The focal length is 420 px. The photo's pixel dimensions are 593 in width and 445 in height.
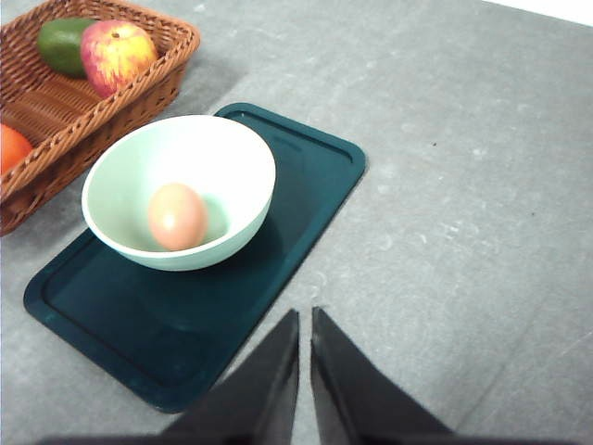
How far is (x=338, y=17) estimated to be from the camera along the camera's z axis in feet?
1.782

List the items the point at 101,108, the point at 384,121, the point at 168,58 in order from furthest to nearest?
1. the point at 384,121
2. the point at 168,58
3. the point at 101,108

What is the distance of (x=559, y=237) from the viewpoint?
0.338 metres

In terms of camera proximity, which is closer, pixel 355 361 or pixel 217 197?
pixel 355 361

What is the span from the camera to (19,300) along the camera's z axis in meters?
0.311

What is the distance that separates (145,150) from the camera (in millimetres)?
324

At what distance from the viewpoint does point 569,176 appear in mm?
376

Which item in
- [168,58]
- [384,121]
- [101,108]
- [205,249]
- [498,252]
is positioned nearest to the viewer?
[205,249]

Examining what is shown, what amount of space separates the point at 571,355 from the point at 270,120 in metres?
0.314

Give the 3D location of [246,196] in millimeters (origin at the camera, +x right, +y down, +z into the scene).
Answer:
(-45, -20, 330)

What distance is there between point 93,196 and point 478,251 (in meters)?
0.287

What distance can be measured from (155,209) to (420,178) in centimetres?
22.6

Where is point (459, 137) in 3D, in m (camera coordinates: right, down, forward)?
(0.150, -0.081, 0.408)

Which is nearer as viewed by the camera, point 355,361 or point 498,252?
point 355,361

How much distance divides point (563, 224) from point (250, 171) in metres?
0.258

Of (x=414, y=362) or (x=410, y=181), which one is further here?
(x=410, y=181)

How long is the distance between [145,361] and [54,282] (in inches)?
3.99

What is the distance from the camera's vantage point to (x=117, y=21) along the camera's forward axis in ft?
1.311

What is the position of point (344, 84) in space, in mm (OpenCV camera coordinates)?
(43, -149, 459)

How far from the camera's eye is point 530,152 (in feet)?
1.293

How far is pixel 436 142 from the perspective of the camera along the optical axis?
1.325ft

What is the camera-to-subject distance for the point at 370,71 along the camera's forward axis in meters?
0.473

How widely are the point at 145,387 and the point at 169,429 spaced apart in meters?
0.223
